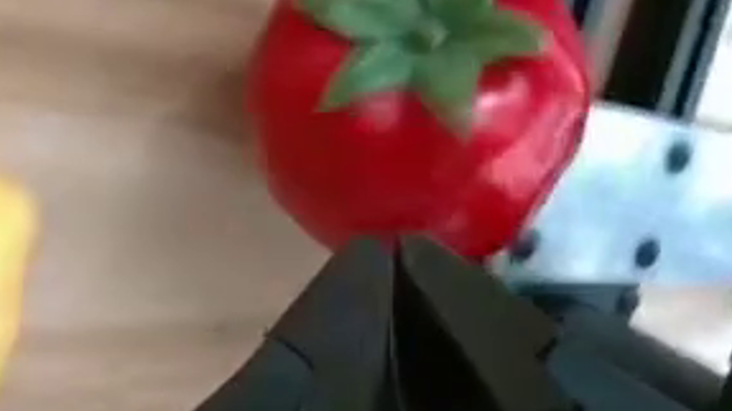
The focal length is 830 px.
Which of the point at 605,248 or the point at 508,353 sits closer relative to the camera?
the point at 508,353

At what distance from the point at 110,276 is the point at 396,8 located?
0.090 m

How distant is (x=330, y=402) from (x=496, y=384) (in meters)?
0.014

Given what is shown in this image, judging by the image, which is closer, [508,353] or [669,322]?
[508,353]

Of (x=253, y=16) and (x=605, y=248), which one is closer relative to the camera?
(x=253, y=16)

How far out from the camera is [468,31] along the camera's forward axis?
0.504 feet

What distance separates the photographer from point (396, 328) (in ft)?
0.304

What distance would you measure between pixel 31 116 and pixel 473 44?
0.090 metres

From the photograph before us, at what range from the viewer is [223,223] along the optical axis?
19.9 centimetres

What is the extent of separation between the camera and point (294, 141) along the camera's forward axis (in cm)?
15.7

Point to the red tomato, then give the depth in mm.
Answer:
(417,105), 152 mm

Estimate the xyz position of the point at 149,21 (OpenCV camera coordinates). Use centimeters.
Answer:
(-4.6, -3.9, 17.2)

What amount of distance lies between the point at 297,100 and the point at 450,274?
0.072m

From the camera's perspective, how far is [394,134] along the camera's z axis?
6.01 inches

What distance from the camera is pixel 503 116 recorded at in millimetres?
154

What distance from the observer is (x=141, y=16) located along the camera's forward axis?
6.72 inches

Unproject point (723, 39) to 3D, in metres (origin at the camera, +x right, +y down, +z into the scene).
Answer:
(0.121, -0.057, 0.283)

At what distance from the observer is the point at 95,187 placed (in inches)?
7.00
